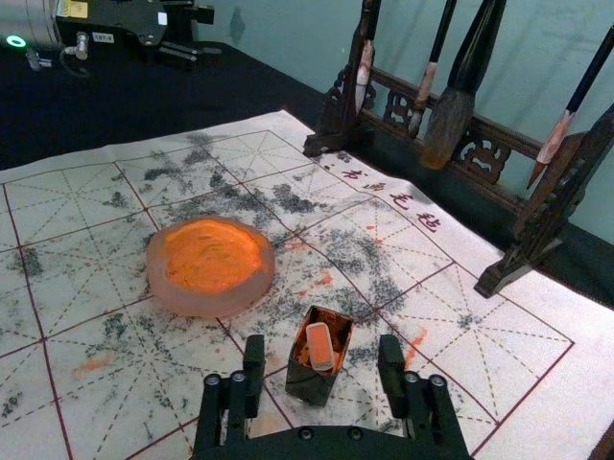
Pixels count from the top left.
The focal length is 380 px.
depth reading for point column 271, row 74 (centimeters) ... 68
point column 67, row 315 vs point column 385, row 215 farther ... point column 385, row 215
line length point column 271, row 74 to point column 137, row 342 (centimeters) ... 57
